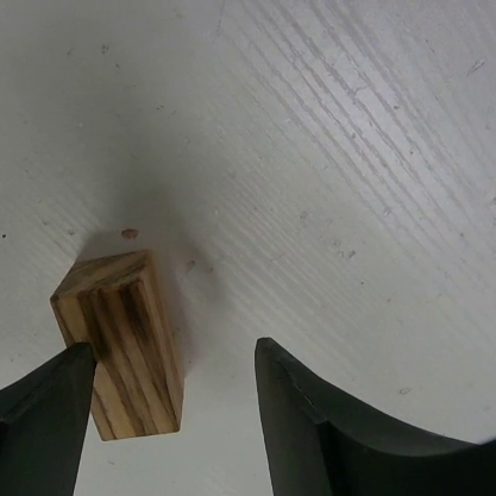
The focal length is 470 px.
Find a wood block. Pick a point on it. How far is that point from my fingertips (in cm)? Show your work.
Where the fingertips would meet: pixel (173, 349), depth ≈ 14.9 cm
Wood block: pixel (107, 302), depth ≈ 14.4 cm
Ahead = object depth - fingertip depth = 14.4 - 14.9 = -0.5 cm
Right of the fingertips ≈ -2.0 cm
Down from the fingertips ≈ -1.5 cm
Distance = sqrt(ahead^2 + right^2 + down^2) = sqrt((-0.5)^2 + (-2.0)^2 + (-1.5)^2) = 2.5 cm
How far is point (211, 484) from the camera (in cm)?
21.9
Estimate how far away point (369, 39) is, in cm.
13.8
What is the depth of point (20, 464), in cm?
8.6
